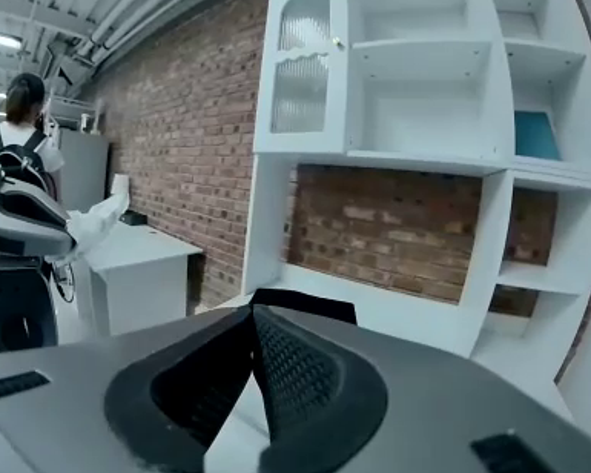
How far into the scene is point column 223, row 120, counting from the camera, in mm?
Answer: 1143mm, roughly.
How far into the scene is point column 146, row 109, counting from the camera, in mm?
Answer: 1483mm, roughly.
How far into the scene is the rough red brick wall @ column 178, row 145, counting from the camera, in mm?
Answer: 1334mm, roughly.
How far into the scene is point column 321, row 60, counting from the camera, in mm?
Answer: 570mm, roughly.
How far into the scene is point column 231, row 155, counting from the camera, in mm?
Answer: 1155mm, roughly.
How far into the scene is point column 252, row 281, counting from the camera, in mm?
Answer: 851mm, roughly.
